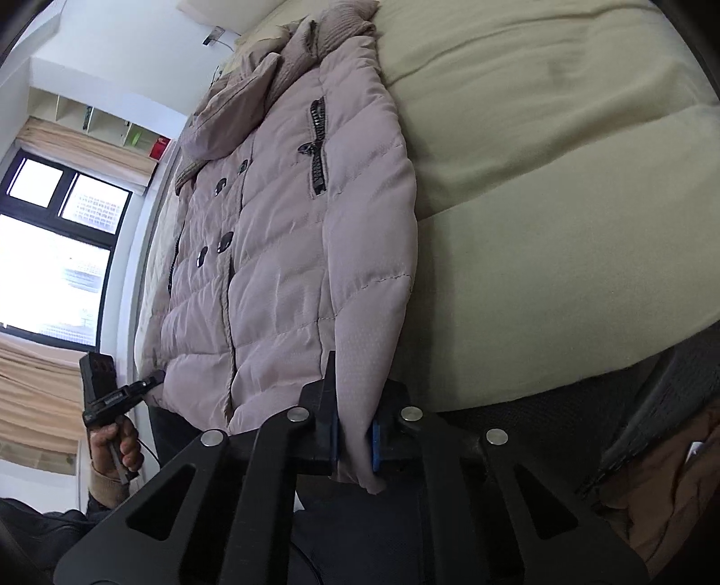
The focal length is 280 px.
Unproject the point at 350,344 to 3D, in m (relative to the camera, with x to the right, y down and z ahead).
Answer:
(-0.001, 0.021, 0.108)

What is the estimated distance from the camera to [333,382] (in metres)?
0.103

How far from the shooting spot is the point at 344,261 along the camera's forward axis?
5.37 inches

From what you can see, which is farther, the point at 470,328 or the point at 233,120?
the point at 233,120

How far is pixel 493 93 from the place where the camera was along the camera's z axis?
13.6cm

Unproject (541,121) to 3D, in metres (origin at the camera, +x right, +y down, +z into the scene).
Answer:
(0.114, -0.103, 0.115)

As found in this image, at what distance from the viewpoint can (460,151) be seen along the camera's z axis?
0.149 m

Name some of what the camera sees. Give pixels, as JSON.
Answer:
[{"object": "window", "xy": [59, 252]}]

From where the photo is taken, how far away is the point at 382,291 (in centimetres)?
11.6

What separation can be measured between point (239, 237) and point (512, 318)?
248mm

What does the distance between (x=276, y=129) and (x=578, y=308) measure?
329mm

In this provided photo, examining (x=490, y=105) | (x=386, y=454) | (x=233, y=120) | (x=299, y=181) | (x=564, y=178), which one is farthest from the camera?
(x=233, y=120)

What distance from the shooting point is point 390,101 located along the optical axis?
0.566 ft

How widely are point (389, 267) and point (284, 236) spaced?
0.399 feet

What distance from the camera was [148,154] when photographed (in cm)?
198.1

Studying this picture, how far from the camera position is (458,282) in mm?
135

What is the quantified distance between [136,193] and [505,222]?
10.193 ft

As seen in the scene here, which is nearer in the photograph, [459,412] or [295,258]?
[459,412]
